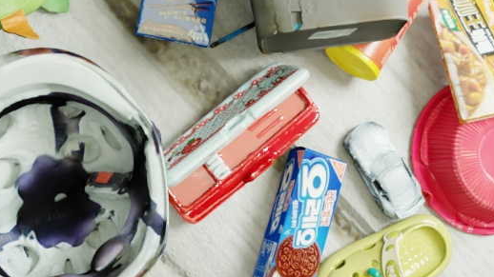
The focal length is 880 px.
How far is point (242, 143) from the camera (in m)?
0.91
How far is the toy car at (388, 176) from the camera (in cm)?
103.1
